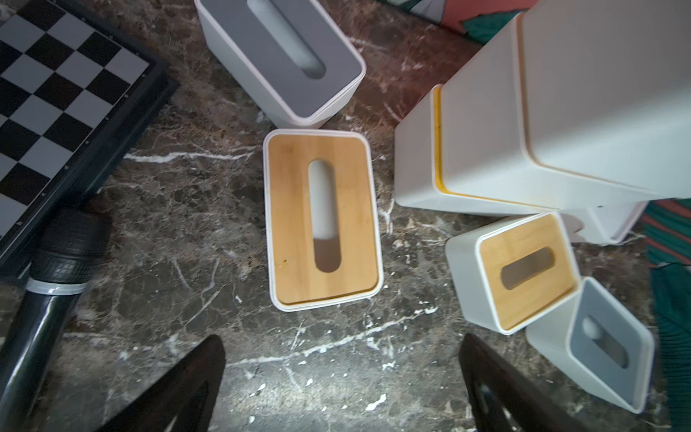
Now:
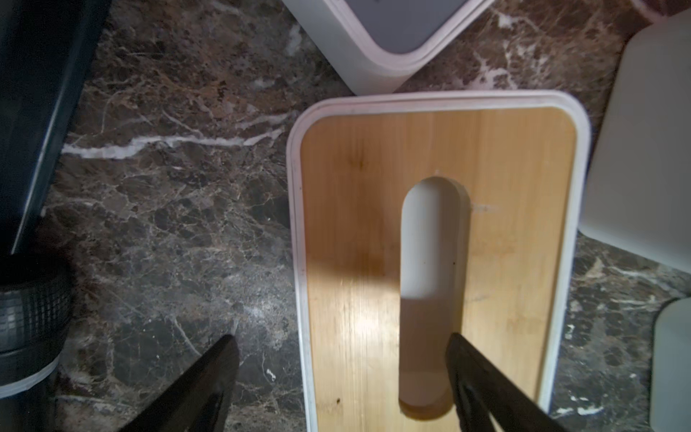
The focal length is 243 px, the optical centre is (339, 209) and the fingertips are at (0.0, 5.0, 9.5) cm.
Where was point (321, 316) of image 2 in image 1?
[276, 213]
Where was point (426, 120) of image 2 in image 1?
[314, 138]
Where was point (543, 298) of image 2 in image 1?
[368, 207]
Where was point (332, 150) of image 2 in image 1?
[280, 145]
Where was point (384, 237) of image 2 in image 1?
[302, 180]
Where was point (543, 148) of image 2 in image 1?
[355, 150]
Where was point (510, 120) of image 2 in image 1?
[342, 140]
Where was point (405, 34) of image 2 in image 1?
[305, 110]
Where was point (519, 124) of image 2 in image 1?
[345, 142]
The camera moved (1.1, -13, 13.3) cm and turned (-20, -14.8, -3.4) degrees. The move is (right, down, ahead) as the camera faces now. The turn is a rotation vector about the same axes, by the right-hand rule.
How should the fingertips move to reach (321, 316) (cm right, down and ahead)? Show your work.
Same point in image 1: (276, 213)
Lens distortion: small
Corrected for the turn = (276, 213) rotated by (20, 14.8, 3.4) degrees = (341, 124)
Disparity in y = 124 - 316 = -192 px
Pixels from centre = 124 - 209 = -85 px
Depth = (focal length · move down - pixels from centre · move ahead) / disparity = (243 · (-13) - (-85) · 13.3) / (-192) = (-3159 - (-1130.5)) / (-192) = -2028.5 / (-192) = 10.6 cm
Right of the camera ≈ -0.8 cm
Down from the camera ≈ 4.4 cm
Offset = (right, down, depth) - fingertips = (-0.8, 4.4, 10.6) - (0.0, 5.0, 9.5) = (-0.8, -0.6, 1.1) cm
Between the fingers? maybe
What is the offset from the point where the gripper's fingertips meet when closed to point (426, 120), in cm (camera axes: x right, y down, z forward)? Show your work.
Same point in image 1: (314, 138)
Lens distortion: small, but non-square pixels can throw off triangulation
Depth ≈ 9.4 cm
Right of the camera ≈ 3.4 cm
Down from the camera ≈ -3.3 cm
Offset = (right, down, depth) - fingertips = (3.4, -3.3, 9.4) - (0.0, 5.0, 9.5) = (3.4, -8.3, -0.1) cm
Between the fingers? no
